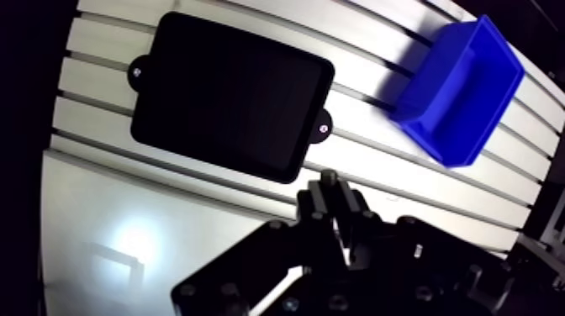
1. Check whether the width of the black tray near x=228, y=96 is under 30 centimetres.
yes
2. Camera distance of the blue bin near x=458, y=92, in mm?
approx. 380 millimetres
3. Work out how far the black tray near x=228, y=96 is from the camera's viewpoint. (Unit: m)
approx. 0.343 metres
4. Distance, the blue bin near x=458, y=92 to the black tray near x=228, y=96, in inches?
approx. 12.1 inches
